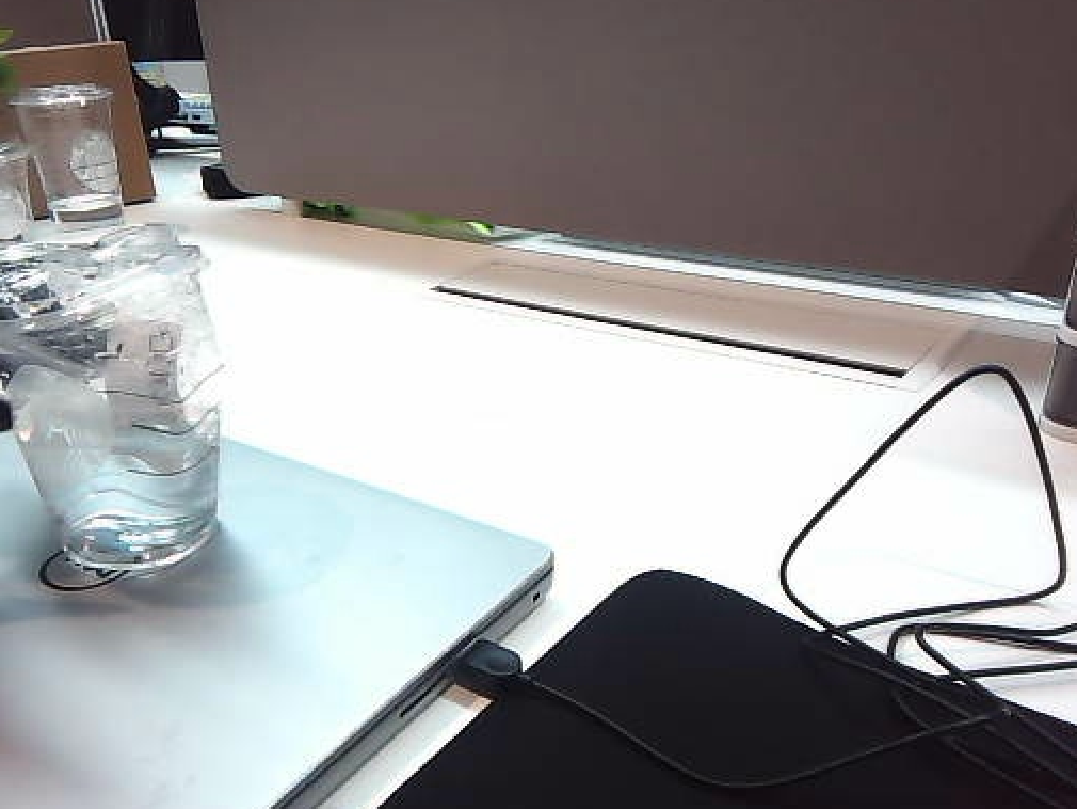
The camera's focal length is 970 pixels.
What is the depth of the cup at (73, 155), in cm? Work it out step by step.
Actual span ~ 7.5 cm
Edges: (35, 159), (113, 151)
Span in pixels = sqrt((113 - 35)**2 + (159 - 151)**2) = 78 px
Distance = focal length * actual span / span in pixels = 970 * 7.5 / 78 = 93.3 cm
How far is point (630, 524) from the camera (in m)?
0.447
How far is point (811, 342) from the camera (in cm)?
63.3
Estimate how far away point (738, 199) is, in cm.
72.4
